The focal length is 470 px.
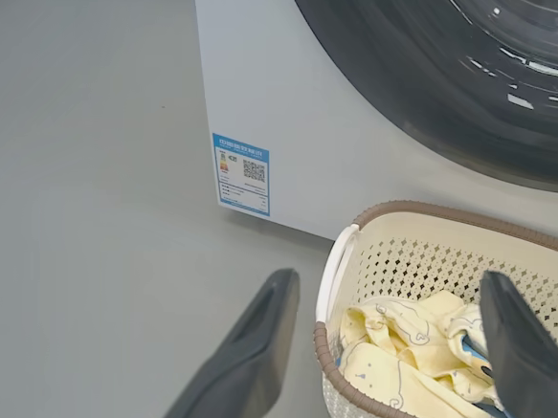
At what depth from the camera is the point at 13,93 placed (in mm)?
800

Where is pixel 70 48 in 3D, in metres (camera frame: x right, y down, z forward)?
(-0.345, -0.272, 0.890)

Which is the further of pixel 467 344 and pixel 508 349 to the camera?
pixel 467 344

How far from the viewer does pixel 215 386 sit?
0.081 metres

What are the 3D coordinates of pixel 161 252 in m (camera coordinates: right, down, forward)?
(-0.133, 0.051, 0.596)

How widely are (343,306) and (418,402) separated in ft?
0.368

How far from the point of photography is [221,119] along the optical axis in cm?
50.8

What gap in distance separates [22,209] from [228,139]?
284 mm

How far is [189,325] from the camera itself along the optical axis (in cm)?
53.0

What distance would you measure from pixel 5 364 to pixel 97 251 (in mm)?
144

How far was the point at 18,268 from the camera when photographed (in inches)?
22.87

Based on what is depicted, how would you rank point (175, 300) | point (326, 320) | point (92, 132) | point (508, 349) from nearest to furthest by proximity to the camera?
point (508, 349), point (326, 320), point (175, 300), point (92, 132)

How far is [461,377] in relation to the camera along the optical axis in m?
0.408

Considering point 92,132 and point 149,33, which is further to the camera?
point 149,33

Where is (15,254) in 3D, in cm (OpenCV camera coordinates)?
(-28.6, 5.2, 59.4)

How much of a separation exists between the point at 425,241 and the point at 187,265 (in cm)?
27.7

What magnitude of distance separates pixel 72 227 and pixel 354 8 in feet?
1.436

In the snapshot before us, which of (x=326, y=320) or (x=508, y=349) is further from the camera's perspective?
(x=326, y=320)

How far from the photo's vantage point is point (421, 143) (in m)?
0.392

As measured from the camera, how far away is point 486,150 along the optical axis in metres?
0.364

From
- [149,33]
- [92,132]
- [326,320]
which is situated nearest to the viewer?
[326,320]

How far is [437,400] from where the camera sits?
40.2 centimetres

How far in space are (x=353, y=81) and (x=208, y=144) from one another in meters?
0.381
